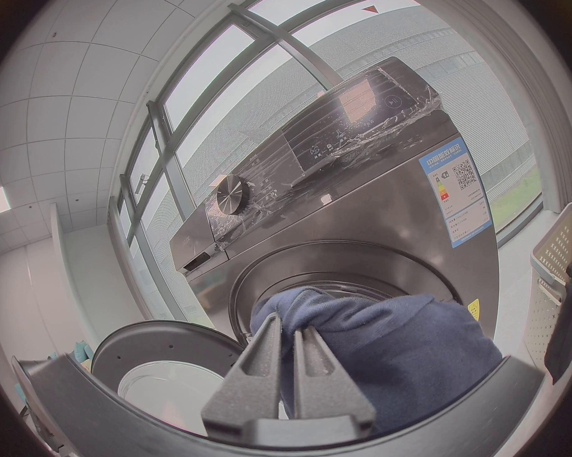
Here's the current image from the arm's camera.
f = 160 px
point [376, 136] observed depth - 0.14 metres
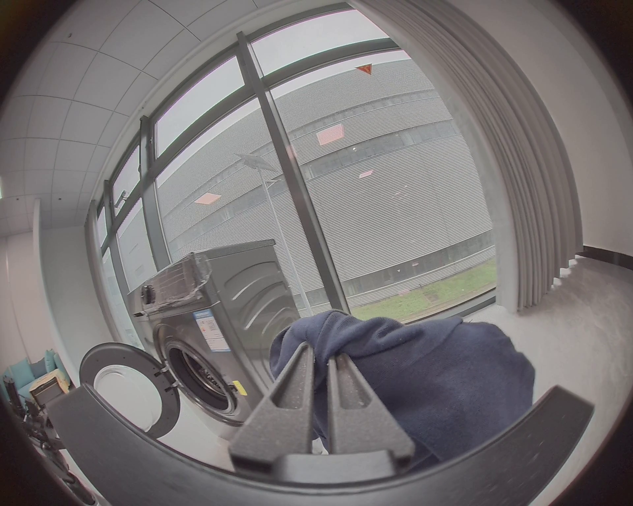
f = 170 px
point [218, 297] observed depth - 0.35 metres
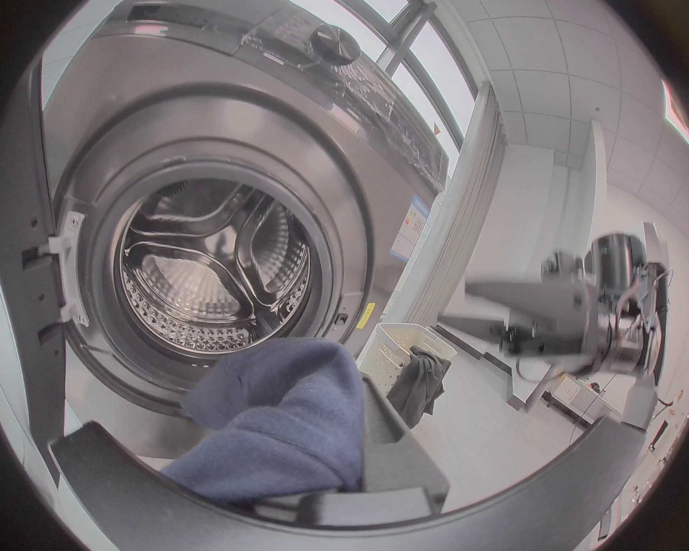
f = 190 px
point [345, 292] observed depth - 0.30 metres
